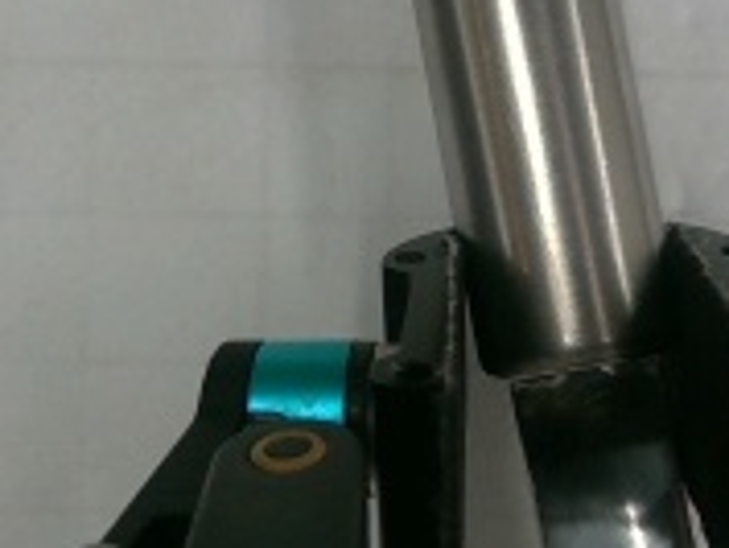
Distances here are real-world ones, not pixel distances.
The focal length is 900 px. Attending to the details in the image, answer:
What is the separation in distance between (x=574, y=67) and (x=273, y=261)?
0.168 ft

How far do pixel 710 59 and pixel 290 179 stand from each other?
59 millimetres

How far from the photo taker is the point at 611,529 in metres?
0.08

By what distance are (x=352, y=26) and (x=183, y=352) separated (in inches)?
1.94

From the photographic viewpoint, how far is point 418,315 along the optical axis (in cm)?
7.8

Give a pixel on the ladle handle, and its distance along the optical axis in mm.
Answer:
(537,47), 87 mm

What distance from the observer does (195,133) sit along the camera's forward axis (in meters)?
0.12

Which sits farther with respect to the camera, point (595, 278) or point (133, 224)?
point (133, 224)

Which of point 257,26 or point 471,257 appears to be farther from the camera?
point 257,26

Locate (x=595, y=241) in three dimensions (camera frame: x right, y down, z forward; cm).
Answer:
(2.2, -0.3, 8.5)

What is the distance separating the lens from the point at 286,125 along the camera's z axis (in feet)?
0.40

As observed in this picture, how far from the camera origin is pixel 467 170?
0.09m

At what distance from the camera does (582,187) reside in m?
0.09

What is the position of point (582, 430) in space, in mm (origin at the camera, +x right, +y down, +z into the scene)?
(21, 15, 82)

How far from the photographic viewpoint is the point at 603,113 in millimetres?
87

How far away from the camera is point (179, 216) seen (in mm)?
124

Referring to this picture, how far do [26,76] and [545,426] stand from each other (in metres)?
0.09

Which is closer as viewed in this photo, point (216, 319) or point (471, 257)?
point (471, 257)
